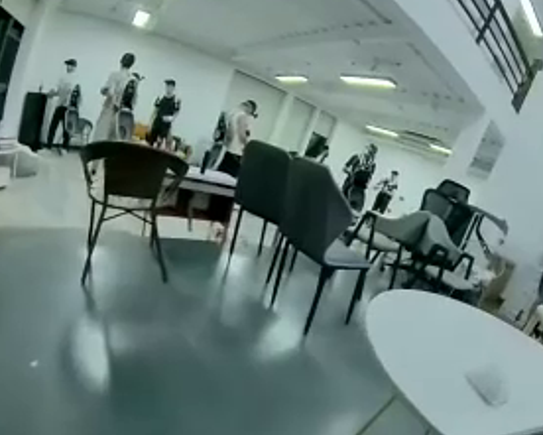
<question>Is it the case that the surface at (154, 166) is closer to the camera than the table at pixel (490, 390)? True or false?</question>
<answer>false</answer>
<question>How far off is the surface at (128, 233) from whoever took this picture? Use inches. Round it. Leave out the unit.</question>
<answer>92</answer>
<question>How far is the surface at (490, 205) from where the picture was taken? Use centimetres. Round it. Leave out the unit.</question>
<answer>396</answer>
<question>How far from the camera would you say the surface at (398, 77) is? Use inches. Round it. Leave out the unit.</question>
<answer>190</answer>
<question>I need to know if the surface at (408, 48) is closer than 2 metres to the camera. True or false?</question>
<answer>false</answer>
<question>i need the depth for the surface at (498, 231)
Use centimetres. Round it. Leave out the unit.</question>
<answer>295</answer>
